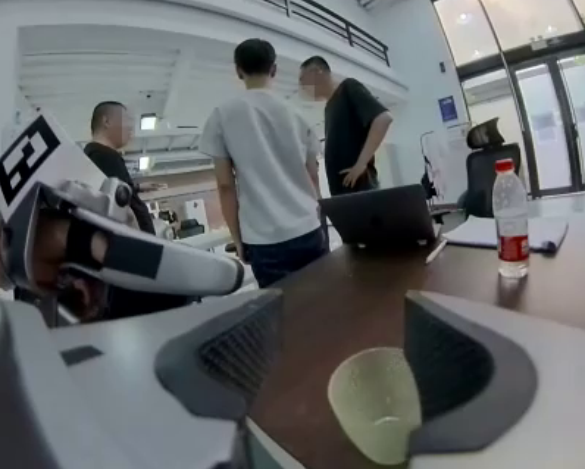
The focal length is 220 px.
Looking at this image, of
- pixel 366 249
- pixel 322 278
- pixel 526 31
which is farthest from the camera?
pixel 526 31

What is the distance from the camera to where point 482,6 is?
160.8cm

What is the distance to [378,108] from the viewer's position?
900 mm

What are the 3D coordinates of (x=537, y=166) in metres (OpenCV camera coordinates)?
(3.865, -0.874, 2.105)

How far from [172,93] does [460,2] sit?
200.49 inches

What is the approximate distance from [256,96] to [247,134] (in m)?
0.160

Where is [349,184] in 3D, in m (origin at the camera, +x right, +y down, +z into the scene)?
(0.295, -0.259, 1.121)

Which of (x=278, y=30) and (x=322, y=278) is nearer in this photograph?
(x=322, y=278)

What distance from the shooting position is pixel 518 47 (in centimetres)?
155.0

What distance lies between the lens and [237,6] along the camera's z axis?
1378mm

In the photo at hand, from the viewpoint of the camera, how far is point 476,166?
1.053 m

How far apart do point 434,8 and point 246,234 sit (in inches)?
199.92

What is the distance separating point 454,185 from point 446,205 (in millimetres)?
349

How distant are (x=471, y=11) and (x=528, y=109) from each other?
2149 mm

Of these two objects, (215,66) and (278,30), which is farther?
(215,66)

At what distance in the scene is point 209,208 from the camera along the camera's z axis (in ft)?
15.882

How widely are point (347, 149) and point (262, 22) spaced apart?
1733mm

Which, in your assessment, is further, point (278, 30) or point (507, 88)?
point (507, 88)

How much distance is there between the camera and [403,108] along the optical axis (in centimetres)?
334.7

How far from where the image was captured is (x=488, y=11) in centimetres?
158.2

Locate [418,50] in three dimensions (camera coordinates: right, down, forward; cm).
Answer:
(219.0, -331.3, 271.0)

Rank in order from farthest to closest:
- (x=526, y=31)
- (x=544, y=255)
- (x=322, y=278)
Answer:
(x=526, y=31)
(x=322, y=278)
(x=544, y=255)

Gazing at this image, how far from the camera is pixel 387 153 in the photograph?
3781mm
